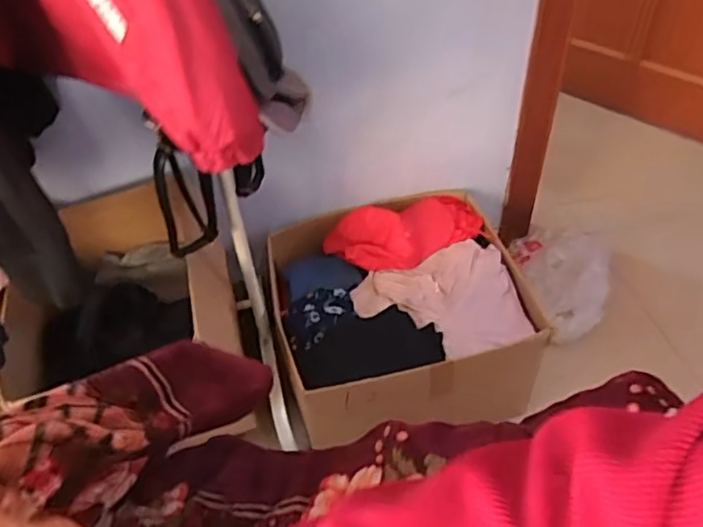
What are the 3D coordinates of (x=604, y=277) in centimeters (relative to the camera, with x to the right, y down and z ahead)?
(58.8, 3.3, 143.4)

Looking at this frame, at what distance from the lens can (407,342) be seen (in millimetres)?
1140

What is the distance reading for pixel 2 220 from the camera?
664 millimetres

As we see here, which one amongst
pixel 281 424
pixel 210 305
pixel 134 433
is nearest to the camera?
pixel 134 433

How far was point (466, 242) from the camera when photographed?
4.203 feet

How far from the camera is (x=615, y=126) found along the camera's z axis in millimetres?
1934

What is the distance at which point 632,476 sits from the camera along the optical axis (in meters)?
0.25

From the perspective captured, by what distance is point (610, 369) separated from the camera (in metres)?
1.36

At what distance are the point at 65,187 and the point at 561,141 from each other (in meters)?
1.47

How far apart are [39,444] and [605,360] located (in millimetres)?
1272

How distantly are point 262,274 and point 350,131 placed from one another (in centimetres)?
35.5

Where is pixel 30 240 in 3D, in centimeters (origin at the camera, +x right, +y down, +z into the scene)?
(-35.9, -2.6, 68.9)

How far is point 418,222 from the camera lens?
1309mm

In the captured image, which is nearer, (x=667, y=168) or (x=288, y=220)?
(x=288, y=220)

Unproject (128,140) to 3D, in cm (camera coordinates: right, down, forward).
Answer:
(-40.0, -22.1, 110.7)

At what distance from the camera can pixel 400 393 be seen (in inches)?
42.47

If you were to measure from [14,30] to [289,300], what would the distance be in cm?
70.0

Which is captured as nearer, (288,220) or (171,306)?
(171,306)

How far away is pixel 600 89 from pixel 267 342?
135.7cm

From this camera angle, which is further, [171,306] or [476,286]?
[476,286]

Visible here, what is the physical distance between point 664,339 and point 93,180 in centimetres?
123.9

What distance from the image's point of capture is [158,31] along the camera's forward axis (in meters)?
0.48

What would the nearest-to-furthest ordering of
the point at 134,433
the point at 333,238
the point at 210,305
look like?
the point at 134,433
the point at 210,305
the point at 333,238
